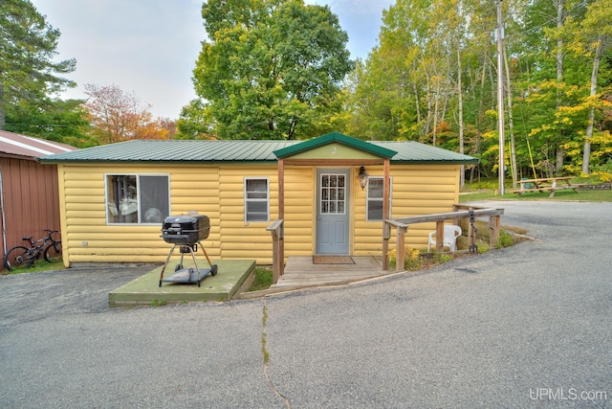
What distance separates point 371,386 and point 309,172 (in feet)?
16.8

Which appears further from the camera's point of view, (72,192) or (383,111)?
(383,111)

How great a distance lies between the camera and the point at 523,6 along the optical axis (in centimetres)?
1670

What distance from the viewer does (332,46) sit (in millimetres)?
16172

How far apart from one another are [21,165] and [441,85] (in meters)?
23.5

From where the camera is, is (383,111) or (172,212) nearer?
(172,212)

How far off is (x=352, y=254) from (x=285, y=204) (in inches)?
81.5

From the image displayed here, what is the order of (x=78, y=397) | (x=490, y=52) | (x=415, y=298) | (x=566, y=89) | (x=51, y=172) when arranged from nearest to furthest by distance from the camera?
(x=78, y=397) → (x=415, y=298) → (x=51, y=172) → (x=566, y=89) → (x=490, y=52)

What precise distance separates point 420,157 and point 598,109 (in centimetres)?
1580

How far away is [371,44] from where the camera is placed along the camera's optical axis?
24.2 metres

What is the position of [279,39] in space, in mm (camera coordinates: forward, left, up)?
(15430, 1488, 9307)

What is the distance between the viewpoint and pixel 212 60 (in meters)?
16.7

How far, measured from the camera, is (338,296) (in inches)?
155

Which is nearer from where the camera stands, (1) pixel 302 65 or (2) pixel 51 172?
(2) pixel 51 172

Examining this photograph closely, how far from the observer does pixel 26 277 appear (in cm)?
611

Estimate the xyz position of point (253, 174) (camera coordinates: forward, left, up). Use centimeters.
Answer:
(670, 128, 73)

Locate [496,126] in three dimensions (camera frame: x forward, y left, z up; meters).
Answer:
(19.70, -13.78, 5.60)

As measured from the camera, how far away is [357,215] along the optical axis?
6.76 metres

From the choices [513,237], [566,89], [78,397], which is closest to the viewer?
[78,397]

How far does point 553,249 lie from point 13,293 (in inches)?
401

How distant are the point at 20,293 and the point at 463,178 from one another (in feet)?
76.4

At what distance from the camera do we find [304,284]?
4.41 metres

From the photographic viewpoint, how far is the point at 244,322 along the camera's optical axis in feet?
10.9
